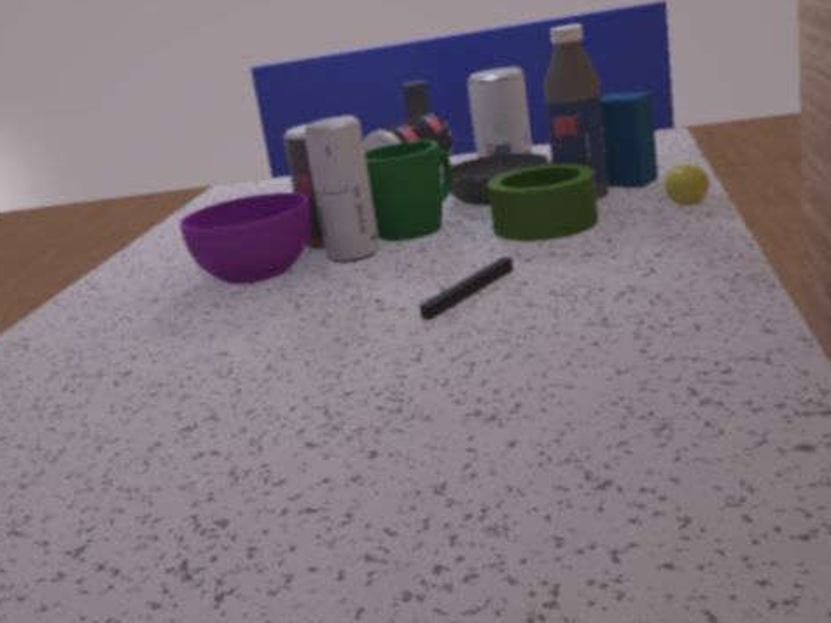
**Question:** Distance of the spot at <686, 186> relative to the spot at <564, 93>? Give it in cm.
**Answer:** 15

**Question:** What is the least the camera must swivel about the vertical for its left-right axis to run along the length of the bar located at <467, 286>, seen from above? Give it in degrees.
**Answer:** 52

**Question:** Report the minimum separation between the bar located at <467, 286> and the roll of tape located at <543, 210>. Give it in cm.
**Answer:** 8

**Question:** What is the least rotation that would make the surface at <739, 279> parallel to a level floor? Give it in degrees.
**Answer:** 0

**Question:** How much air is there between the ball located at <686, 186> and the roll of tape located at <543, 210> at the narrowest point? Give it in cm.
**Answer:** 6

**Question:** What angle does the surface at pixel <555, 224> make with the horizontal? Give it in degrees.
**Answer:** 90

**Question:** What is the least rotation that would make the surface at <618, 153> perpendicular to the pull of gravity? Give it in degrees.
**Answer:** 90

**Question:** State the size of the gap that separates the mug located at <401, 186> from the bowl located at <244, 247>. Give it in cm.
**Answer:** 6

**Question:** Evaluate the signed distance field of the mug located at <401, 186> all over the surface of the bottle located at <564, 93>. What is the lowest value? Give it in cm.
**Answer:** 10

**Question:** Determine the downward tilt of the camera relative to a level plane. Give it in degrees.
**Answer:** 20

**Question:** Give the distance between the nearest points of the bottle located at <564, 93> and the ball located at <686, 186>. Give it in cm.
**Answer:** 8

